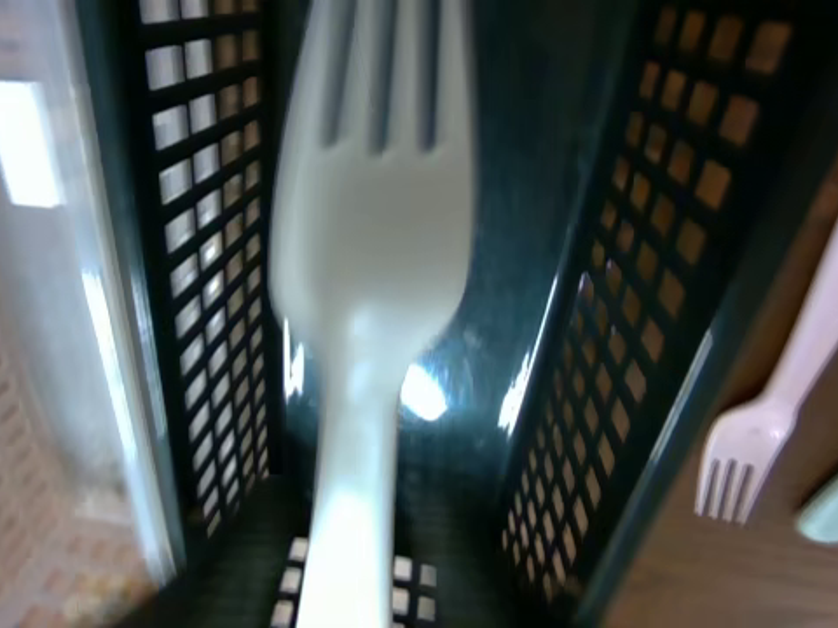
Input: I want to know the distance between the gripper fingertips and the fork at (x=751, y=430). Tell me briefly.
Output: Roughly 18.8 centimetres.
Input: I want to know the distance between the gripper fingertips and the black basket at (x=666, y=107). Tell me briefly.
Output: Roughly 12.1 centimetres.
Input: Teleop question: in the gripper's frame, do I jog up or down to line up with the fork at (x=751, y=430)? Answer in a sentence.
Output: It's down.
